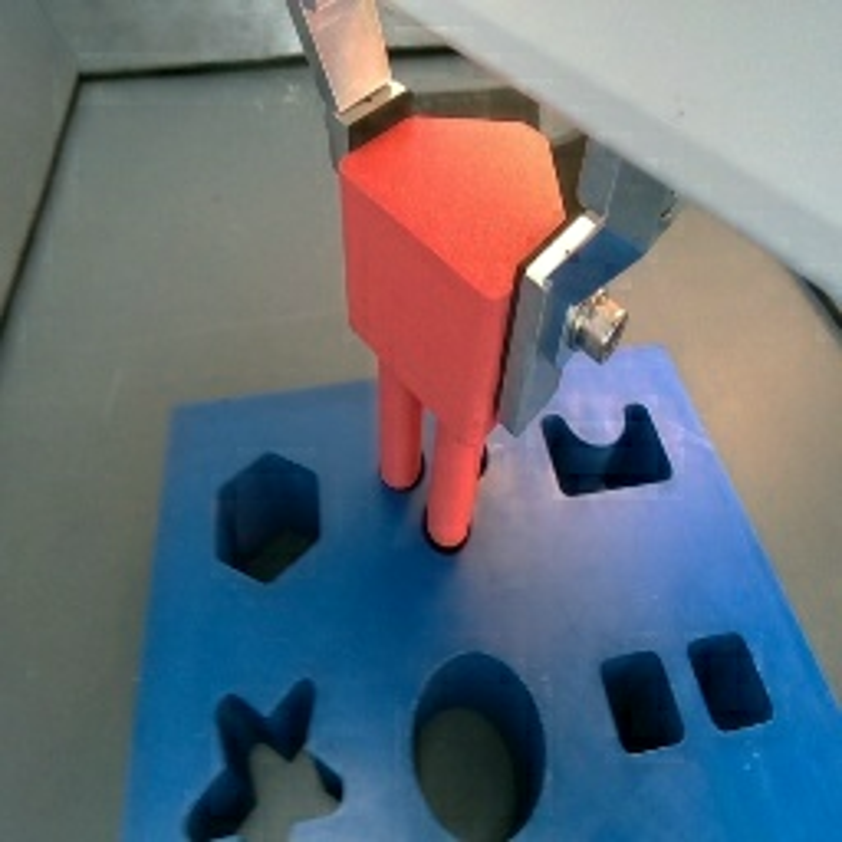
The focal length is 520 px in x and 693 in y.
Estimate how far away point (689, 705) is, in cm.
17.0
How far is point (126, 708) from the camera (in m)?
0.209
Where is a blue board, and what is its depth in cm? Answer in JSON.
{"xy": [646, 666], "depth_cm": 18.1}
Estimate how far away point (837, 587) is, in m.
0.247
